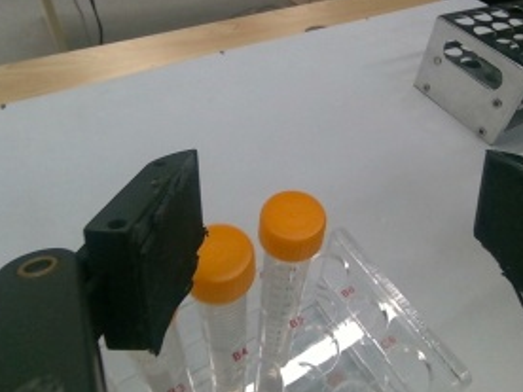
Find the true width of the orange cap near 292,213. About 2.0 cm.
How far is the orange-capped tube near 226,256 from me, looking through this camera? Estimated at 11.5 cm.
Guess how far the orange cap near 292,213 is from the lens. It's roughly 12.8 cm from the lens.
